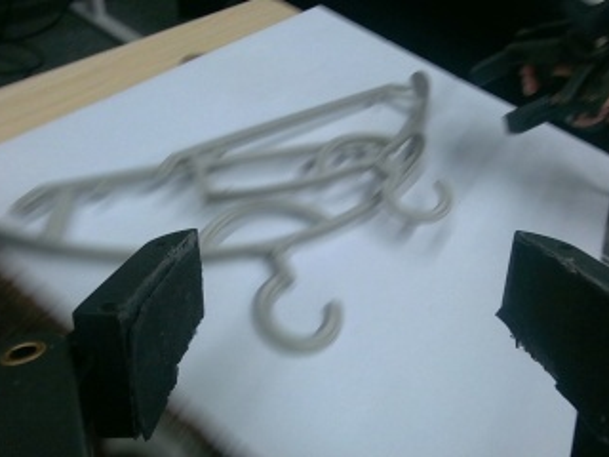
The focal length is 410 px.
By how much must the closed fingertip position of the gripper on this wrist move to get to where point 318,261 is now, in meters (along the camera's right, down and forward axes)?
(-0.001, 0.021, 0.237)

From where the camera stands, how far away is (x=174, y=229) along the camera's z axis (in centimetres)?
34.2

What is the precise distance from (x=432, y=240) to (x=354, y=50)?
34.5 centimetres

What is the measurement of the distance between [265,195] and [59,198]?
0.553ft

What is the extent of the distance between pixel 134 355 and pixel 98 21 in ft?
7.03

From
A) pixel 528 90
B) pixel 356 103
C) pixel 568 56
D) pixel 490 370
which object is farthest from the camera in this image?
pixel 356 103

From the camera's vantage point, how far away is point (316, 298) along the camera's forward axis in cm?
32.7

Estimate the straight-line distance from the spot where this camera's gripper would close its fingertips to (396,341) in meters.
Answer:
0.23

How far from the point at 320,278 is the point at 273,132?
0.610ft

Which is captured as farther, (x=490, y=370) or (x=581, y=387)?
(x=490, y=370)

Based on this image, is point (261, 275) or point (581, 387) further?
point (261, 275)

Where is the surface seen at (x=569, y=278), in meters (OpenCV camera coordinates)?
(0.050, 0.009, 0.076)

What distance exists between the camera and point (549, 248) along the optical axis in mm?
83

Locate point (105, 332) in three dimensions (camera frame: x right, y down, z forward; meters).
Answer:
(-0.030, 0.016, 0.063)

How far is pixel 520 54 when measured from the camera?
40.6cm

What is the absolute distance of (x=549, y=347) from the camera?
0.08 meters

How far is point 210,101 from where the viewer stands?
45.7 cm

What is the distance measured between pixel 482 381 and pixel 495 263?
0.407ft

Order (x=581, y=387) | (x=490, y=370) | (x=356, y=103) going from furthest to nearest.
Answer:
1. (x=356, y=103)
2. (x=490, y=370)
3. (x=581, y=387)

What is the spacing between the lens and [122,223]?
1.103 feet

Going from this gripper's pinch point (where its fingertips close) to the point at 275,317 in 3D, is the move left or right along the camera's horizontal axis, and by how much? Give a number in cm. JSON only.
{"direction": "left", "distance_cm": 3.5}

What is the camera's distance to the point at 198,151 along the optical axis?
15.86 inches

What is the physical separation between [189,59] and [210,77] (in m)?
0.07

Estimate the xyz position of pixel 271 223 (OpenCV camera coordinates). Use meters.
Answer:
(-0.029, -0.004, 0.364)

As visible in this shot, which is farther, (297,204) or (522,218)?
(522,218)

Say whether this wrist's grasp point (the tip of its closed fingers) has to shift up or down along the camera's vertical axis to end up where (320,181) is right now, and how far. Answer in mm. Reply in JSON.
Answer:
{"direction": "up", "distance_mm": 54}

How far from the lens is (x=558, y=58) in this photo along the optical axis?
38.7 cm
